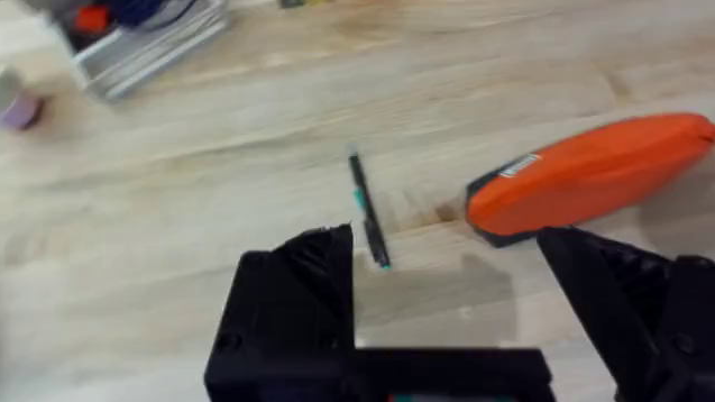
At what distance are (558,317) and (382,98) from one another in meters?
0.304

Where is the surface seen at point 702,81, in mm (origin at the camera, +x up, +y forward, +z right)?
(136, 469, 391)

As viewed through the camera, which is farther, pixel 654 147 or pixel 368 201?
pixel 368 201

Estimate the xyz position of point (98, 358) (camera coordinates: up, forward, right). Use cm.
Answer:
(-16.7, 42.8, -27.4)

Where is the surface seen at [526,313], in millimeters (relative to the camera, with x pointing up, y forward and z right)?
(-115, 419, 173)

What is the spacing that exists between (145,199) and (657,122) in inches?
21.13

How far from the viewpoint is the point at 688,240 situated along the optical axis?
1.405 ft

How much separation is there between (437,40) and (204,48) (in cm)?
28.8

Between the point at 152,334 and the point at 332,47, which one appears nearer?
the point at 152,334

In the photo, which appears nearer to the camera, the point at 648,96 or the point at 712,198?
the point at 712,198

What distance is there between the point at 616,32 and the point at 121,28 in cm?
58.2

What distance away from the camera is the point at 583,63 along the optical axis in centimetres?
48.2

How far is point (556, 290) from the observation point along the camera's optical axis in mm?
423

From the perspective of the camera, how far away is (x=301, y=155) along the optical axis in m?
0.472

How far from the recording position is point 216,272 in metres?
0.444

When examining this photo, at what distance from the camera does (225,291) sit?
1.440 ft

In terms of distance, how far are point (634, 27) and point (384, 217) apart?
376 mm

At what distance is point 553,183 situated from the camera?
1.184ft

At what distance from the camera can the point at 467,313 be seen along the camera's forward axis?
1.383 ft

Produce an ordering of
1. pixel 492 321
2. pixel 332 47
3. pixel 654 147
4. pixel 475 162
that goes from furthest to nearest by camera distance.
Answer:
pixel 332 47 → pixel 475 162 → pixel 492 321 → pixel 654 147

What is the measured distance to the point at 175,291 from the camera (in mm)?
441

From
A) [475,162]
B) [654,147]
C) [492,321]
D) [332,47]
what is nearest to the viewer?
[654,147]
